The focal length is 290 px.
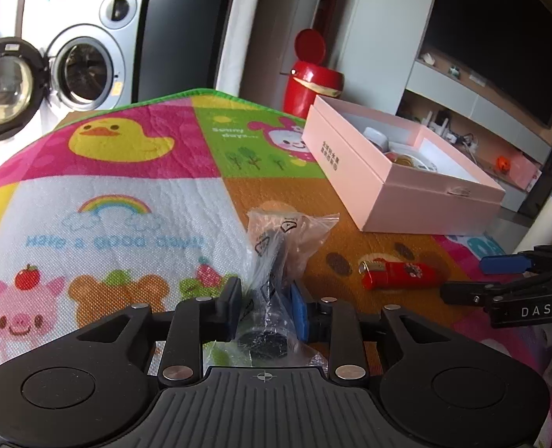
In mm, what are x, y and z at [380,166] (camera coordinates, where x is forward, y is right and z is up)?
(228, 86, 47)

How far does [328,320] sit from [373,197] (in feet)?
0.513

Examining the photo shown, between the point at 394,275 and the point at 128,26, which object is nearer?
the point at 394,275

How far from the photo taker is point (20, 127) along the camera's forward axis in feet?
3.145

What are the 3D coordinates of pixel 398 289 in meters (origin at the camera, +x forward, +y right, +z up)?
(0.204, 0.092, -0.050)

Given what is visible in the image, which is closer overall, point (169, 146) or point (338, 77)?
point (169, 146)

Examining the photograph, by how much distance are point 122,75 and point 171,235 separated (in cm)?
123.8

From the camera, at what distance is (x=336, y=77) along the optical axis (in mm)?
1141

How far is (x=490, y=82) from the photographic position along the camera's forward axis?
1.560 meters

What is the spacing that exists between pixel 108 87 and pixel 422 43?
179.1 cm

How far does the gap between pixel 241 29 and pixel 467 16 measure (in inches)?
60.75

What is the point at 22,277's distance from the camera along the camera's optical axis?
0.402 ft

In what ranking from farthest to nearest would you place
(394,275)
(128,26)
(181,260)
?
1. (128,26)
2. (394,275)
3. (181,260)

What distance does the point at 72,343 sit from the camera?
2.39 inches

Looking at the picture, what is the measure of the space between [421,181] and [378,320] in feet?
0.575

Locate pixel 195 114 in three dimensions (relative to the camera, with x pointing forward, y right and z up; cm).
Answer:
(38.5, -11.4, 15.7)

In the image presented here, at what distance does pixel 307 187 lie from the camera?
29.3cm

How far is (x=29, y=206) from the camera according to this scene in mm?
165

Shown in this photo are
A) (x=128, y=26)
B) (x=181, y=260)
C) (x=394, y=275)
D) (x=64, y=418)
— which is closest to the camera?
(x=64, y=418)

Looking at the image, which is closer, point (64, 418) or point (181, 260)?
point (64, 418)

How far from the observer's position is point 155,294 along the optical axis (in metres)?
0.152

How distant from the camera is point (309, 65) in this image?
44.81 inches

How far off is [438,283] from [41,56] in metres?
1.660
